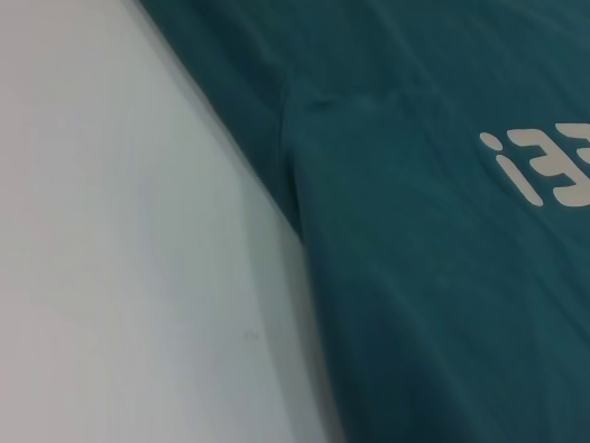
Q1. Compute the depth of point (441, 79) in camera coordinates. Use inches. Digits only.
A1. 14.5

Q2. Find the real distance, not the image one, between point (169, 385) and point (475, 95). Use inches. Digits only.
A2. 9.5

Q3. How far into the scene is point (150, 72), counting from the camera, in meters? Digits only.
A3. 0.296

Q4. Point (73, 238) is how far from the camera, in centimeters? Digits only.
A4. 22.7

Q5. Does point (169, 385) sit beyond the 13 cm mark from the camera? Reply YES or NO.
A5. YES

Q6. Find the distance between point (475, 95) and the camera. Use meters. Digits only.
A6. 0.367

